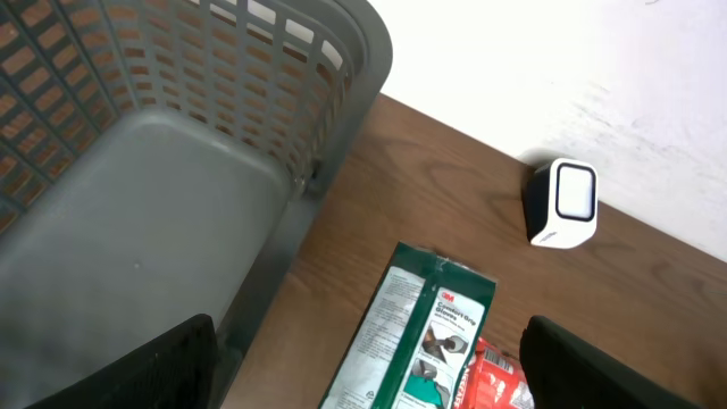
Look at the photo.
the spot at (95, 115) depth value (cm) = 40
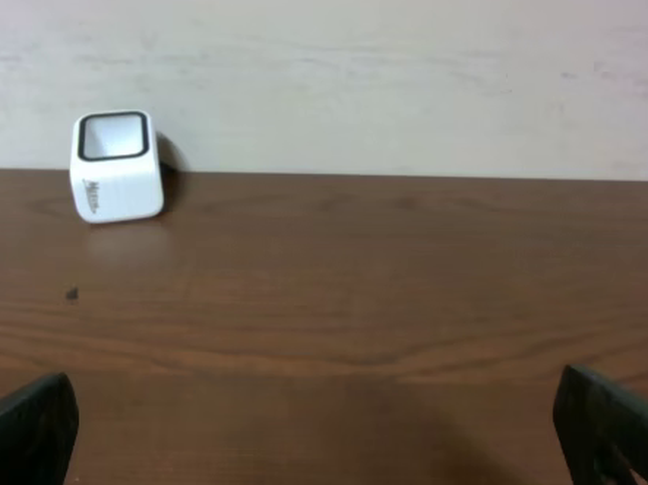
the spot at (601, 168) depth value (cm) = 59
